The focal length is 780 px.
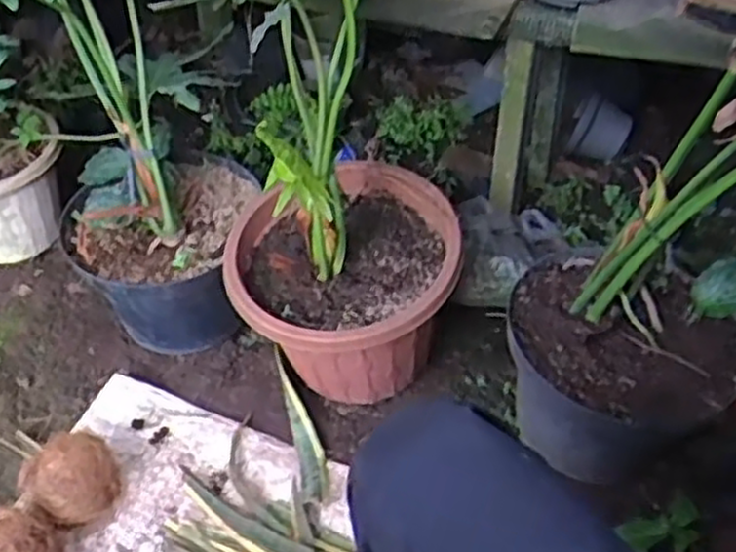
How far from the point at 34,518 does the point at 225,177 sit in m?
0.511

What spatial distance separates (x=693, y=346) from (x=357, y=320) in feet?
1.314

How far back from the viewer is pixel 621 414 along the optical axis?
837mm

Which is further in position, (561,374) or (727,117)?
(561,374)

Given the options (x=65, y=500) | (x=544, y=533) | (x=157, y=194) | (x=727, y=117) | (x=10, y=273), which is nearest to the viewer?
(x=544, y=533)

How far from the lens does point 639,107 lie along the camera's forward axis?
148.5cm

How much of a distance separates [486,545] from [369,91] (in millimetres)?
1299

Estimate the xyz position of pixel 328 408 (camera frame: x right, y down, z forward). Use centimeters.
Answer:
(-5.5, 18.1, 107.6)

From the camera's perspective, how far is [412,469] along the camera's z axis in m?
0.421

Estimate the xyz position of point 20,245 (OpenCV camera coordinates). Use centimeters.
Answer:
(-55.3, -5.0, 123.9)

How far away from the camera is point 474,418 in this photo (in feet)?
1.513

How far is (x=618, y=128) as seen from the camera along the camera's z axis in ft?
4.608

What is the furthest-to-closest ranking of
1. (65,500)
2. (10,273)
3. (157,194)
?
(10,273) > (157,194) > (65,500)

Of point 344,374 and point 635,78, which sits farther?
point 635,78

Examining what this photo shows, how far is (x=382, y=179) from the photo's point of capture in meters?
1.029

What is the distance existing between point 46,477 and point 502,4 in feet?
2.645

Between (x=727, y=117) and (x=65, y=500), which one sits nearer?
(x=727, y=117)

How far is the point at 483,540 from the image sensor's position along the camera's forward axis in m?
0.406

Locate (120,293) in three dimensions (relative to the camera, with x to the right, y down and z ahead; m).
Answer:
(-0.321, 0.021, 1.010)

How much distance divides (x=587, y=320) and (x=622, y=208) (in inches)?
17.31

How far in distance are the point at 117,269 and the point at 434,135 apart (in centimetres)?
73.4

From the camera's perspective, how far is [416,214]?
1.021m

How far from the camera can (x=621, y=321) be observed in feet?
3.104
